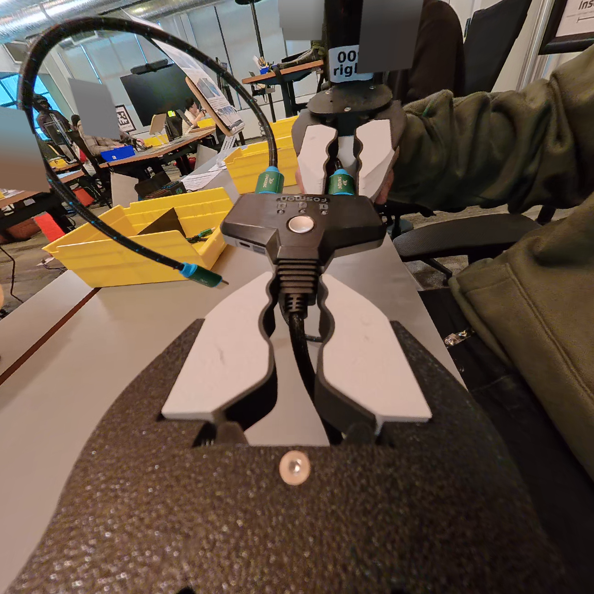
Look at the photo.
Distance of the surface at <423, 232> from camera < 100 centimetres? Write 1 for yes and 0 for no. 1
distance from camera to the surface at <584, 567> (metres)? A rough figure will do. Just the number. 0.16
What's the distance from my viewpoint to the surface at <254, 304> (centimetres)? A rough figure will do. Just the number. 10
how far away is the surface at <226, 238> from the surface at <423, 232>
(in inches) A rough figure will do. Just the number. 17
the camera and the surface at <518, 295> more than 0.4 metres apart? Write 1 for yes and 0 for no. 0
